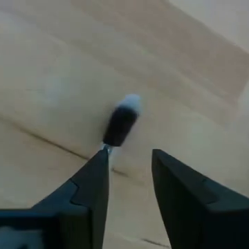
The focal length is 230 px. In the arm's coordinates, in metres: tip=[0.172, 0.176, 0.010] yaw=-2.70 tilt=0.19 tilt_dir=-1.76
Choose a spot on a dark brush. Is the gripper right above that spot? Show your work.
Dark brush: at (121, 124)
Going straight down, the gripper lands at: (126, 146)
Offset right in the picture ≈ -0.003 m
Offset up in the picture ≈ 0.014 m
Picture right, in the arm's axes = (cos(yaw), sin(yaw)) = (cos(-2.70), sin(-2.70)) = (-0.904, -0.427)
Picture up, in the arm's axes = (-sin(yaw), cos(yaw)) = (0.427, -0.904)
Move = offset right · picture right + offset up · picture up = -0.003 · (-0.904, -0.427) + 0.014 · (0.427, -0.904) = (0.009, -0.011) m
New position = tip + move = (0.172, 0.176) + (0.009, -0.011) = (0.181, 0.165) m
Length of the move = √(0.009² + (-0.011)²) = 0.014 m
Lined up (within 0.02 m)? 0.014 < 0.02, so yes
